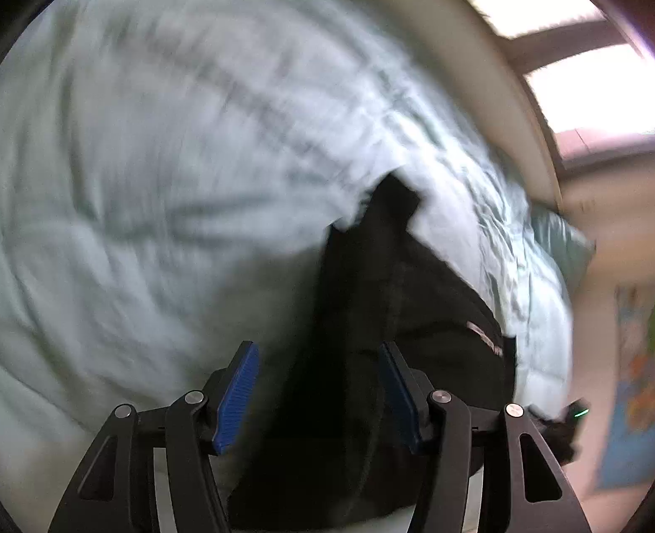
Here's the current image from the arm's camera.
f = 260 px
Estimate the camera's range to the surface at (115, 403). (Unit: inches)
4.1 inches, roughly.
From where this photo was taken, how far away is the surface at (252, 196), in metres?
Estimated at 0.195 metres.
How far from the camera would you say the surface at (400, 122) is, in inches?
Around 14.5 inches.
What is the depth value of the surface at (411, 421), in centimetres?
I'd estimate 6.7 centimetres.
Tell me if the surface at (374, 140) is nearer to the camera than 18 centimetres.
nope
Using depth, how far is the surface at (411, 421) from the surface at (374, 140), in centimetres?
It's about 33.1 centimetres.
